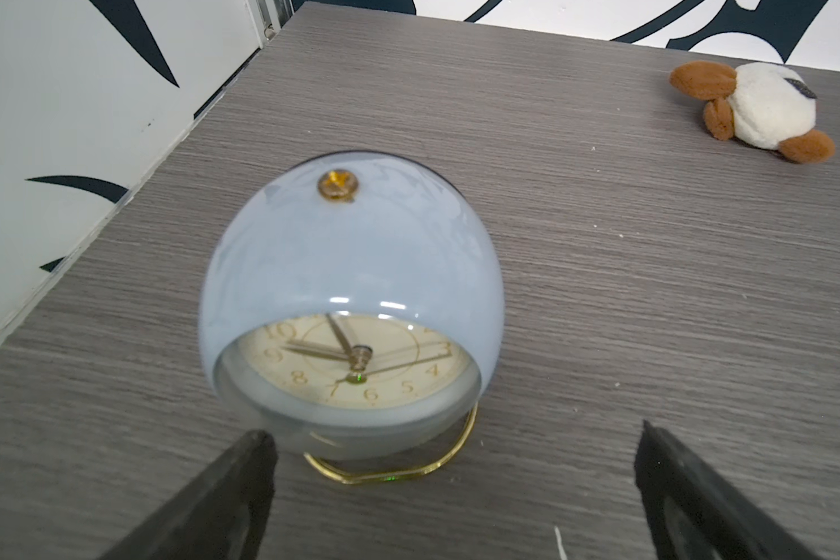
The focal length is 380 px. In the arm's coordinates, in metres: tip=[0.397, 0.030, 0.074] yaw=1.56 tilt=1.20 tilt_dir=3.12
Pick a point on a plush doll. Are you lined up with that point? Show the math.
Plush doll: at (761, 103)
Going straight down, the gripper lands at: (441, 503)
Offset right in the picture ≈ 0.213 m
Offset up in the picture ≈ 0.208 m
Picture right, in the arm's axes = (cos(yaw), sin(yaw)) = (cos(1.56), sin(1.56)) = (0.011, 1.000)
Picture up, in the arm's axes = (-sin(yaw), cos(yaw)) = (-1.000, 0.011)
Move = offset right × picture right + offset up × picture up = 0.213 × (0.011, 1.000) + 0.208 × (-1.000, 0.011) = (-0.206, 0.215) m
Goal = tip + move = (0.397, 0.030) + (-0.206, 0.215) = (0.191, 0.245) m
Length of the move = √((-0.206)² + 0.215²) = 0.298 m
Lined up (within 0.02 m)? 0.298 ≥ 0.02, so no
